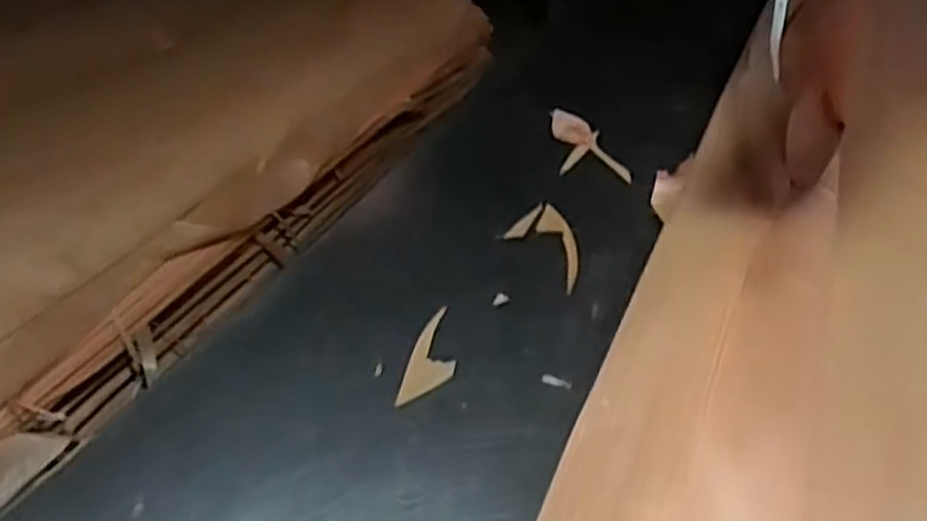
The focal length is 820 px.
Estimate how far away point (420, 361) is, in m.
0.941
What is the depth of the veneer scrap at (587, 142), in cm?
137.8
